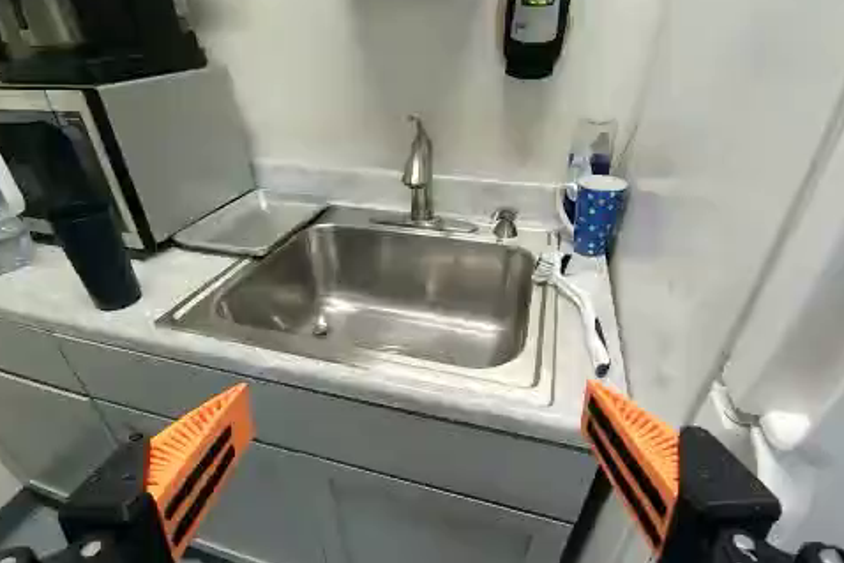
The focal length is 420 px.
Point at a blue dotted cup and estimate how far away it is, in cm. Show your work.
Location: (592, 202)
Endpoints: (592, 175), (592, 255)
Apparent span = 255 − 175 = 80 px
Real span ≈ 15.0 cm
Depth = focal length × real span / apparent span = 420 × 15.0 / 80 = 78.8 cm
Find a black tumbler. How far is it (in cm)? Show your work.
Location: (85, 228)
Endpoints: (75, 206), (116, 307)
Apparent span = √((116 − 75)² + (307 − 206)²) = 109 px
Real span ≈ 16.9 cm
Depth = focal length × real span / apparent span = 420 × 16.9 / 109 = 65.1 cm
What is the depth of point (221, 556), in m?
1.026
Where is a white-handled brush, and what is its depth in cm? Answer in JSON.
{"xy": [548, 270], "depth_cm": 75.0}
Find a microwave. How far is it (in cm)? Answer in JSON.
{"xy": [152, 147], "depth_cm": 81.1}
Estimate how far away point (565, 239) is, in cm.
90.0
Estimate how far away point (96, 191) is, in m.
0.781
